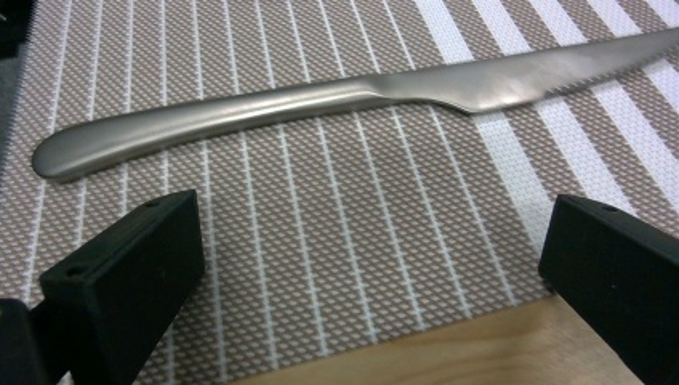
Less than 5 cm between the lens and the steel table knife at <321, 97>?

no

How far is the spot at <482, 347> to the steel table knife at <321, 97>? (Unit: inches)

3.4

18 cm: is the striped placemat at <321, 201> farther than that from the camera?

no

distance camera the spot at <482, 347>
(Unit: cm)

8.7

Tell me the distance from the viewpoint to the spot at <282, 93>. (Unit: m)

0.114

